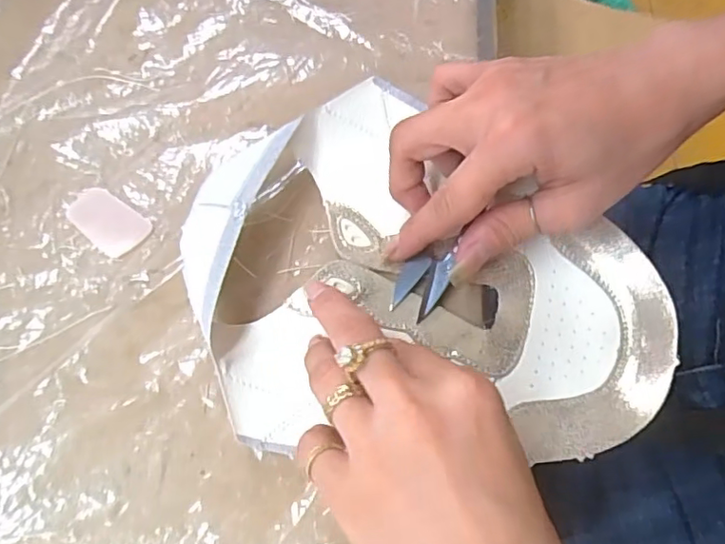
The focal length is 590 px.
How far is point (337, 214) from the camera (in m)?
0.26
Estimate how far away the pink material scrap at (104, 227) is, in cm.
28.7
